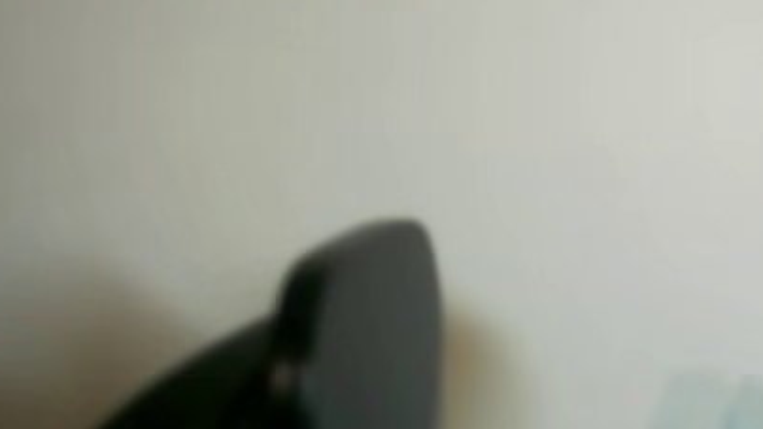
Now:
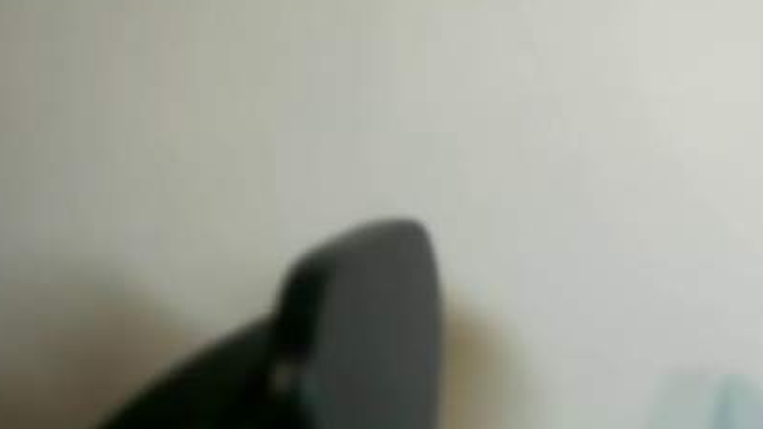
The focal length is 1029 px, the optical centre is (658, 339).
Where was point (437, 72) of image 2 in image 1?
[469, 79]
